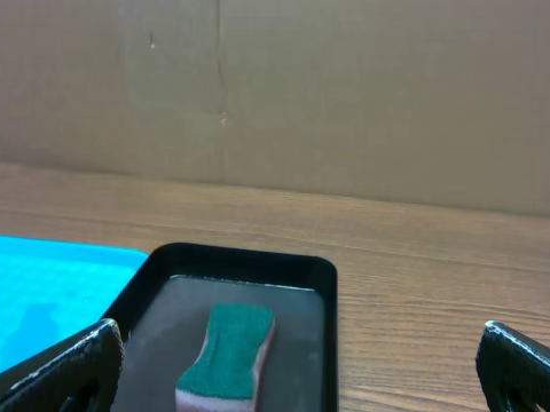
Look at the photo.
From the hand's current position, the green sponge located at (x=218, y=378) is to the left.
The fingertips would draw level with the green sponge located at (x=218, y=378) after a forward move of 116 millimetres.
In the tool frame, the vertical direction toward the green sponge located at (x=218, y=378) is down.
